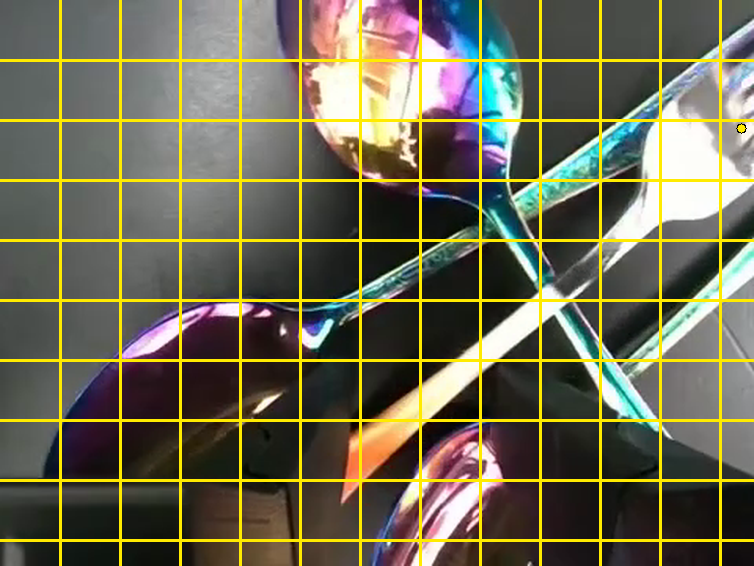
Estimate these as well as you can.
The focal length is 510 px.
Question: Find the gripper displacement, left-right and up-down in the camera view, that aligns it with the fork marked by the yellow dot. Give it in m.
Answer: Right: 0.064 metres, up: 0.051 metres.

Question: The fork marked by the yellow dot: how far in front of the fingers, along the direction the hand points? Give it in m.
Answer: 0.008 metres.

